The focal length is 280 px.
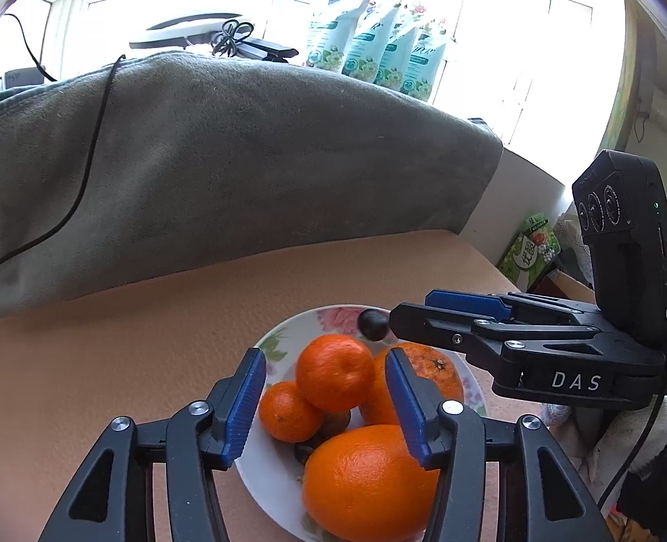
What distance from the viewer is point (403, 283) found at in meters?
0.304

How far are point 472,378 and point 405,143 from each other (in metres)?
0.235

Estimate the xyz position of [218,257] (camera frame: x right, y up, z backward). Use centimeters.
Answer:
(-10.1, 1.3, -23.2)

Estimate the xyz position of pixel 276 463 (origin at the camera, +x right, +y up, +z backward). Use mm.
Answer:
(-32, -109, -128)

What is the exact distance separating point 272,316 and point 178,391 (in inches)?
3.92

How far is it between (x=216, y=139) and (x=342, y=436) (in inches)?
7.62

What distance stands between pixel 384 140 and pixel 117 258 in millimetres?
258

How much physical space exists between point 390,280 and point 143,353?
25.1 centimetres

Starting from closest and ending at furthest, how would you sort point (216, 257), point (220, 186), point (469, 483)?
point (469, 483) < point (220, 186) < point (216, 257)

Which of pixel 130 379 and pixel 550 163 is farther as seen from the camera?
pixel 550 163

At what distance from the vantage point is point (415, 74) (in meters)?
0.407

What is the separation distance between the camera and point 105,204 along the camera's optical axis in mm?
142

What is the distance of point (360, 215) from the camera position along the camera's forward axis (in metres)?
0.308

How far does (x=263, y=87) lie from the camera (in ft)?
0.537

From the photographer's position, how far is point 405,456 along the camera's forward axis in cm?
9.6

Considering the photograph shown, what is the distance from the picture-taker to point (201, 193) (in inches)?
7.05

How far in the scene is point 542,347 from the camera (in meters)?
0.077

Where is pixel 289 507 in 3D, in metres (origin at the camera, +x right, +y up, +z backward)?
(-0.022, -0.122, -0.105)

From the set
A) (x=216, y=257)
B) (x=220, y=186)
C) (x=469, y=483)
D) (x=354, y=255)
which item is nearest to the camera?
(x=469, y=483)

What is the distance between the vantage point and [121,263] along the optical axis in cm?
16.9

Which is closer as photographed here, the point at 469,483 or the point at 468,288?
the point at 469,483

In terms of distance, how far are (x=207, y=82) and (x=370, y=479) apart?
0.778 feet

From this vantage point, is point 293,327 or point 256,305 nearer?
point 293,327
